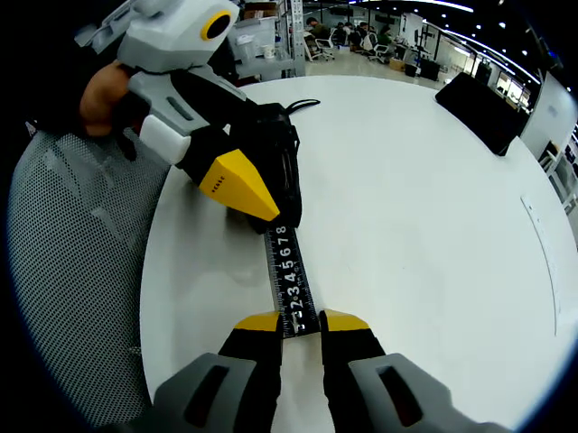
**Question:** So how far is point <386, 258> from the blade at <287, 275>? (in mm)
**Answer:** Approximately 81 mm.

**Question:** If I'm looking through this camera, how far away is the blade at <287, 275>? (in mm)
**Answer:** Somewhere near 123 mm.

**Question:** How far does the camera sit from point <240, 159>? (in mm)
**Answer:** I'd say 102 mm.

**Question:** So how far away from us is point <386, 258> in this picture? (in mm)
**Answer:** I'd say 141 mm.

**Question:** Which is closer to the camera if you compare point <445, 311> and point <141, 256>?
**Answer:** Point <445, 311> is in front.

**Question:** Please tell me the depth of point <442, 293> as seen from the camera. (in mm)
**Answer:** Its depth is about 119 mm.

